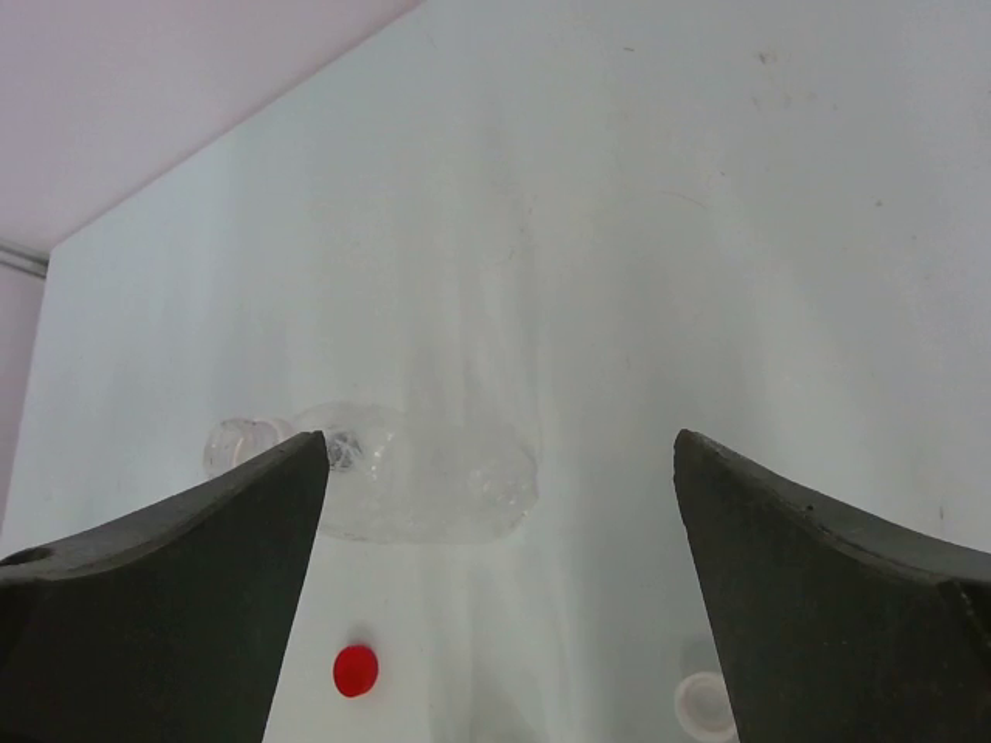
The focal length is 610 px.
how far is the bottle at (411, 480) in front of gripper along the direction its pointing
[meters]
Around 0.136 meters
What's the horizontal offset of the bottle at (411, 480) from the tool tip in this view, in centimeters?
Left 6.5 centimeters
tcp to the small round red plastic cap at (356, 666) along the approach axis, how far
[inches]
Around 1.0 inches
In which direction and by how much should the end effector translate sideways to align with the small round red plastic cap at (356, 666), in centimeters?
Left 9.9 centimeters
